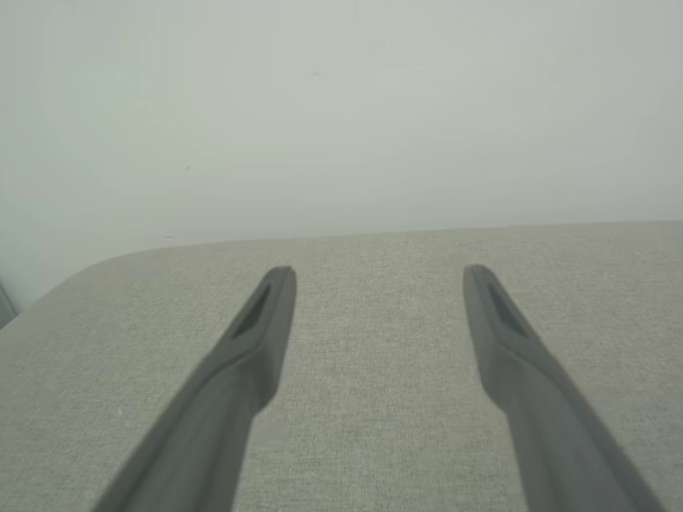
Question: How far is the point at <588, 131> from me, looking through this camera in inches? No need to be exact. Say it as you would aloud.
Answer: twenty-two inches

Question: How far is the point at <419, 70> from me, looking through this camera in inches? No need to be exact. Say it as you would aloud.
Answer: twenty-two inches

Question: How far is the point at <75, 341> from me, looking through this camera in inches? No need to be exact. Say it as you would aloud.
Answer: fifteen inches

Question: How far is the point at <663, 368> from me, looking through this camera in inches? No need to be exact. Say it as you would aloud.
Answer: ten inches

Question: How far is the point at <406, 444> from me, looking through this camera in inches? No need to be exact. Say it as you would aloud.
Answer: nine inches

